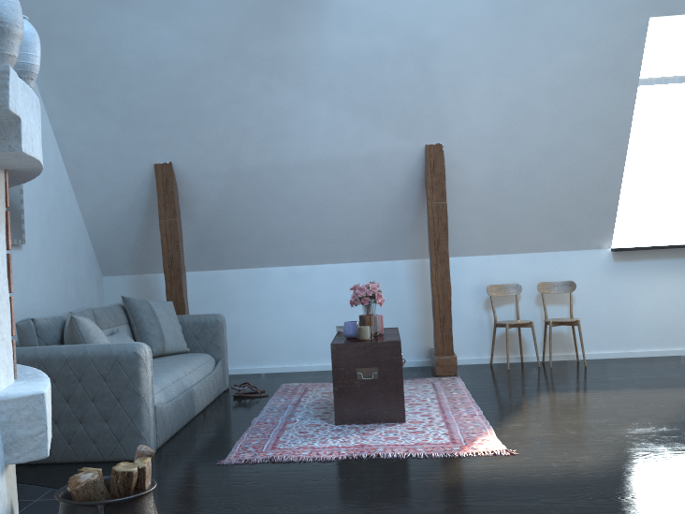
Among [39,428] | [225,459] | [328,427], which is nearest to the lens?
[39,428]

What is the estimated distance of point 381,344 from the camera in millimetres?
5030

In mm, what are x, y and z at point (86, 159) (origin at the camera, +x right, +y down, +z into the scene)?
(-2114, -803, 6735)

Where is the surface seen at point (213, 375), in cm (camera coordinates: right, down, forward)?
(-96, 88, 616)

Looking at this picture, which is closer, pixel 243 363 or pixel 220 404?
pixel 220 404

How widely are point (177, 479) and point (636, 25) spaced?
4470 mm

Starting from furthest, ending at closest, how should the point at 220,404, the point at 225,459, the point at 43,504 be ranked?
the point at 220,404 → the point at 225,459 → the point at 43,504

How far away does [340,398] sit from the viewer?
5.04 m

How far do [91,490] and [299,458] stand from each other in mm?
1748

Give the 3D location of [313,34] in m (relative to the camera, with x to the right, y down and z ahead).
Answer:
(-0.22, -1.63, 6.03)

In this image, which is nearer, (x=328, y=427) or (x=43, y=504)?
(x=43, y=504)

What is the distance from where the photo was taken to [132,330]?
6146 mm

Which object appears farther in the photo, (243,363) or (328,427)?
(243,363)

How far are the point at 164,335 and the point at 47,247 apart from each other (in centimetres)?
118

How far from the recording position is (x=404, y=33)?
603 centimetres

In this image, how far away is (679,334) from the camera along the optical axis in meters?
7.35

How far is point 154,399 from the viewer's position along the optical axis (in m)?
4.73

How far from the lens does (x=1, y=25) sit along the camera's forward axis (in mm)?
2261

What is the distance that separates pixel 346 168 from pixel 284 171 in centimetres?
52

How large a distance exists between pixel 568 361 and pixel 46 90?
487 cm

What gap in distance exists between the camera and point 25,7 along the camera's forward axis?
586 centimetres

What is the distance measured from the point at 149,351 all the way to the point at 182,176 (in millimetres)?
2663

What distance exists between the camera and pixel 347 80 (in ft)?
20.6
